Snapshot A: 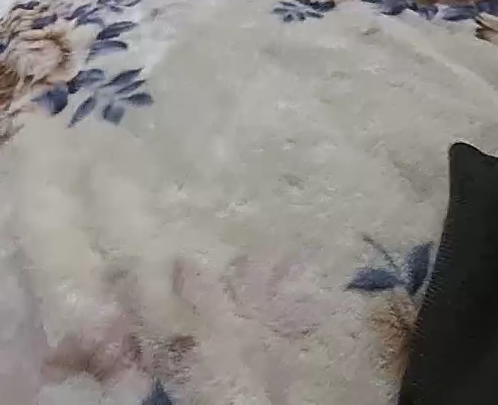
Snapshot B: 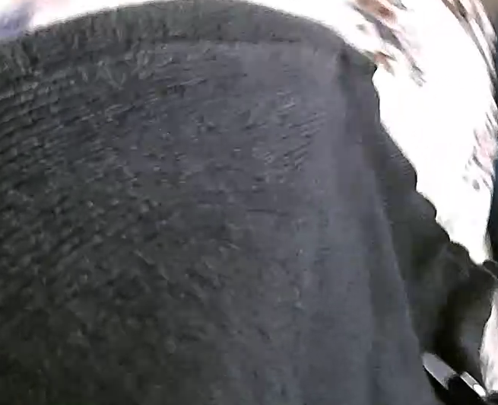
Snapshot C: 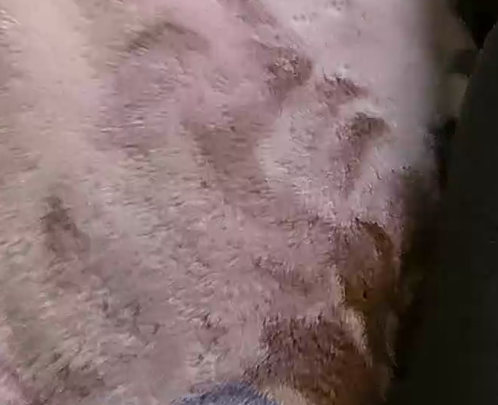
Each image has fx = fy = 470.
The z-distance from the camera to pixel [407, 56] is 0.153 m.
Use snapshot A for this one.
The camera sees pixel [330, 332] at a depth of 0.149 m.
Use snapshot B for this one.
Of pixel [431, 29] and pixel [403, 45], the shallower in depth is pixel [403, 45].
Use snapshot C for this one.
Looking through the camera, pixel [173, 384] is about 0.102 m away.
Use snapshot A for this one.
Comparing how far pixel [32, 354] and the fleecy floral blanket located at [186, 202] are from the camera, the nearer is pixel [32, 354].
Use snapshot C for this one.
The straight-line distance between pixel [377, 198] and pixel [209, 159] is 0.050 m.
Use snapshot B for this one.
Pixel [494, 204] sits 0.474 m from the camera.
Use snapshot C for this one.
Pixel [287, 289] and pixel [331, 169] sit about 0.035 m from each other.
